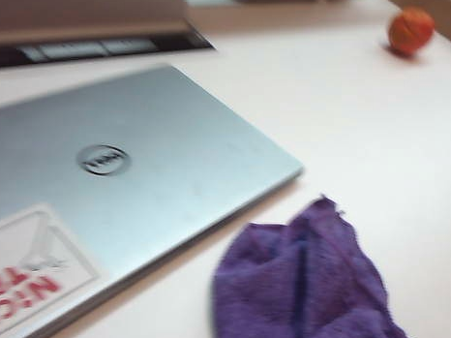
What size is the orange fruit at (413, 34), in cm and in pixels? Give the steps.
Physical size ≈ 7.0 cm
Endpoints: (395, 16), (424, 45)
Apparent size = √((424 − 395)² + (45 − 16)²) = 41 px
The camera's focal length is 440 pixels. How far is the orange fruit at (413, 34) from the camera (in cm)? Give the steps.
Depth = focal length × physical size / apparent size = 440 × 7.0 / 41 = 75.1 cm
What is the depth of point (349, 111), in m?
0.607
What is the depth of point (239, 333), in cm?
31.2
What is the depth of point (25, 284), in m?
0.297
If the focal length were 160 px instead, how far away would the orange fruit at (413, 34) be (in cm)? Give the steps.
Depth = focal length × physical size / apparent size = 160 × 7.0 / 41 = 27.3 cm
